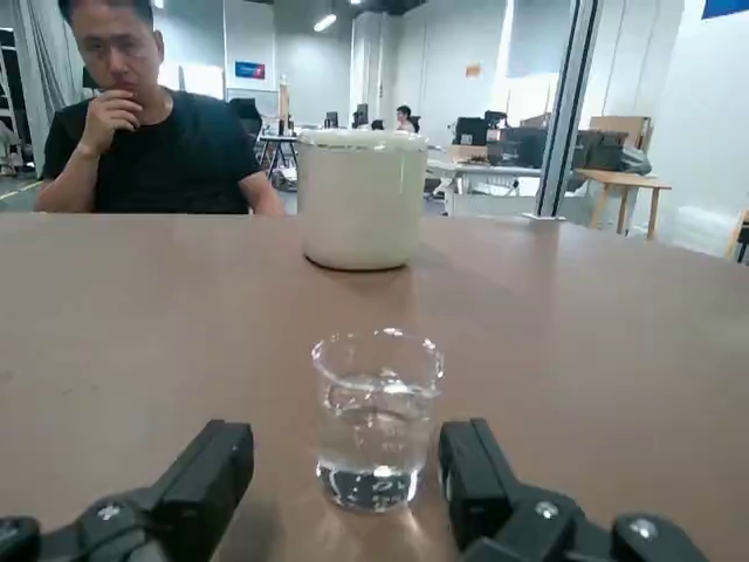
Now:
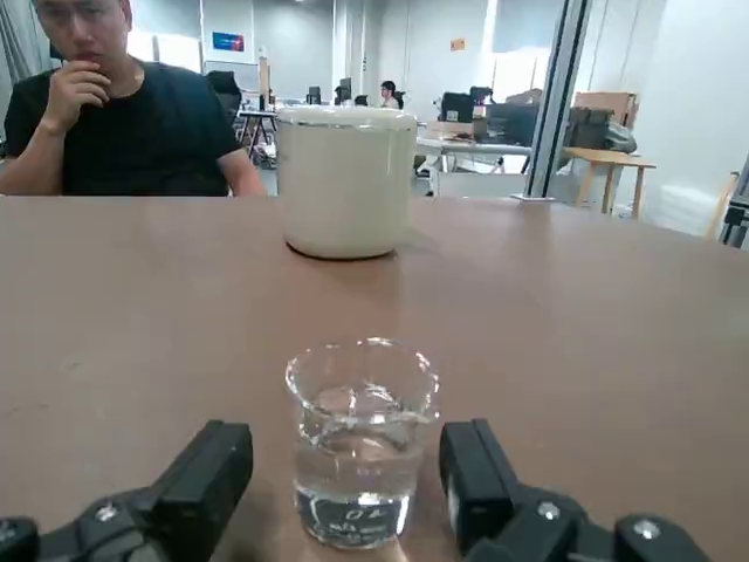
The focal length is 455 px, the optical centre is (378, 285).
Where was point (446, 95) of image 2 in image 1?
[460, 119]
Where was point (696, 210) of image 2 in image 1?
[715, 231]
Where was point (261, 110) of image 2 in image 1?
[280, 135]
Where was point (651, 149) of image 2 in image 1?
[666, 171]
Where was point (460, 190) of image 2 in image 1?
[474, 210]
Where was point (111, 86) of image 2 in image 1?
[143, 113]
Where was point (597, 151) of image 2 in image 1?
[611, 173]
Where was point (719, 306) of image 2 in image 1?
[719, 316]
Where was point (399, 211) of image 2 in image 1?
[412, 226]
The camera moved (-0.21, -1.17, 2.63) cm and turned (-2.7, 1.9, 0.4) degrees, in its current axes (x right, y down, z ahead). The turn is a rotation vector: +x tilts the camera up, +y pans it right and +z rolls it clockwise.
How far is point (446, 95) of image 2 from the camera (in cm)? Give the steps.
Same point in image 1: (460, 119)
Lens distortion: small
Corrected for the turn = (460, 119) rotated by (2.7, -1.9, -0.4) degrees = (445, 95)
Shift in x = 445 − 446 = -1 px, too small to triangulate
Depth by eye ≈ 245.9 cm
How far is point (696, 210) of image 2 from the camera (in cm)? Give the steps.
Same point in image 1: (715, 231)
Lens distortion: small
Corrected for the turn = (715, 231) rotated by (2.7, -1.9, -0.4) degrees = (694, 208)
Shift in x = 694 − 696 = -2 px, too small to triangulate
Depth by eye ≈ 304.1 cm
